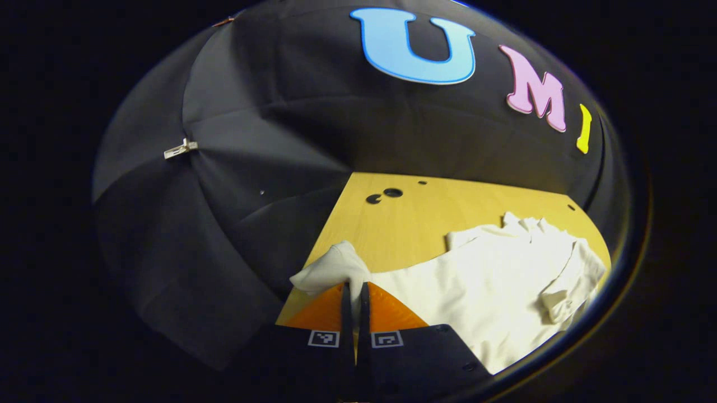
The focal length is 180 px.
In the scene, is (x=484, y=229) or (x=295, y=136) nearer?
(x=484, y=229)

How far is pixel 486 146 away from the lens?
416mm

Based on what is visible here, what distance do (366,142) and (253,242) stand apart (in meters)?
0.497

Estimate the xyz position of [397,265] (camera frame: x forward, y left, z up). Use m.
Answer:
(0.271, -0.065, -0.110)

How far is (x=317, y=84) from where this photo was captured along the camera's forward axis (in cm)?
34.4

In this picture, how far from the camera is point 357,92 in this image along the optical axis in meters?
0.359

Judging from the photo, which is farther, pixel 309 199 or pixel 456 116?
pixel 309 199

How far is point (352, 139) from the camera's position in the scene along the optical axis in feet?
1.586

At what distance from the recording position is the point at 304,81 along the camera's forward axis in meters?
0.337

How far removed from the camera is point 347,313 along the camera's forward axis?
0.288 ft

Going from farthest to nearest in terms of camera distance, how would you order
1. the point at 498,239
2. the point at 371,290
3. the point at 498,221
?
the point at 498,221 → the point at 498,239 → the point at 371,290

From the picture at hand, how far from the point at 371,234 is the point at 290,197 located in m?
0.336

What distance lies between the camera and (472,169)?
0.499 m

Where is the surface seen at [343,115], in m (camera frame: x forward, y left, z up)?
(0.416, 0.038, 0.270)

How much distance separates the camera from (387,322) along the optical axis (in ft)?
0.253

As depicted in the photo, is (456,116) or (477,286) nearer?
(477,286)

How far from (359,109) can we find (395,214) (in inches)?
12.33

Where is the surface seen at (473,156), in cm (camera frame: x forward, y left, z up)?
(45.9, -36.5, 17.6)

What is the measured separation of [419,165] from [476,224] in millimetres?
285

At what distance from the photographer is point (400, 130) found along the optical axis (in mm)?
442

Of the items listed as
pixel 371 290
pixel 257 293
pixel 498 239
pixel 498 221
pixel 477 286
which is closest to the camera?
pixel 371 290

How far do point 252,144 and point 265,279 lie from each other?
19.49 inches

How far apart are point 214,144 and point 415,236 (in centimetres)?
57.5
